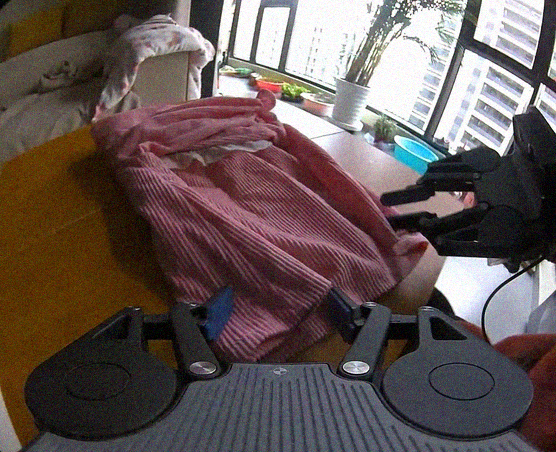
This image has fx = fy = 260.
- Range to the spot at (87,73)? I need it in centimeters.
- 85 cm.
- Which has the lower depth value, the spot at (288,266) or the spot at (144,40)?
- The spot at (288,266).
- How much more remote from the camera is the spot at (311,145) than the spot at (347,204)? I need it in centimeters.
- 5 cm.
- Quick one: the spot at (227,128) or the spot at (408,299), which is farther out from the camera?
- The spot at (227,128).
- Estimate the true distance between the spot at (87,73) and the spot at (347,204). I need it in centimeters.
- 140 cm.
